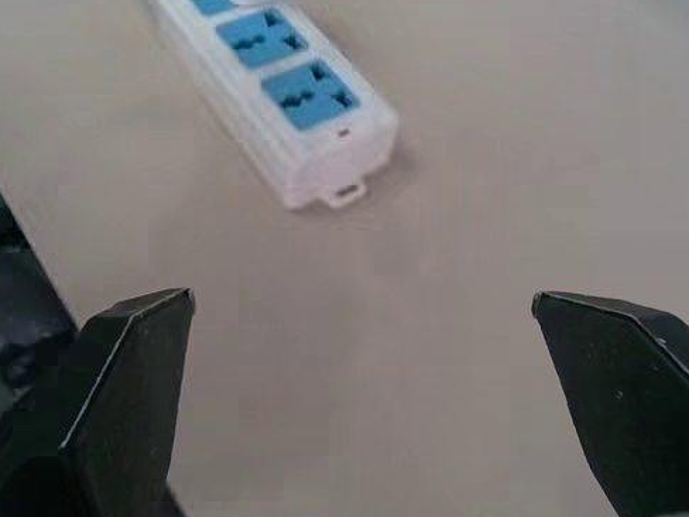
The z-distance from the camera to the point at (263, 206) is 0.244 meters.
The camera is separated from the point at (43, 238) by 0.222 meters.
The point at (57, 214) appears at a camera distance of 0.228 meters.
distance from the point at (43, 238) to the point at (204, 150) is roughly 0.079 meters
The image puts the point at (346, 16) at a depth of 0.312 meters.
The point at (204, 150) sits 0.254 meters from the camera.
